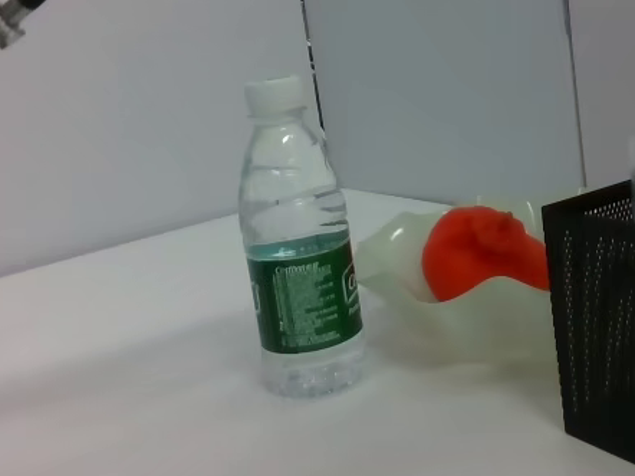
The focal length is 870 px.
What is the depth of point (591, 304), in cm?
37.8
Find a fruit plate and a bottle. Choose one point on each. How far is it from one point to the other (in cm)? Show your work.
Fruit plate: at (500, 322), depth ≈ 47.3 cm
Bottle: at (293, 203), depth ≈ 47.0 cm
Offset across the image ≈ 12.9 cm
Depth offset = 47.3 - 47.0 = 0.3 cm
Distance = √(offset across the image² + depth offset²) = √(12.9² + 0.3²) = 12.9 cm
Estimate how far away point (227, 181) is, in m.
0.997
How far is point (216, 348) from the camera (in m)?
0.586
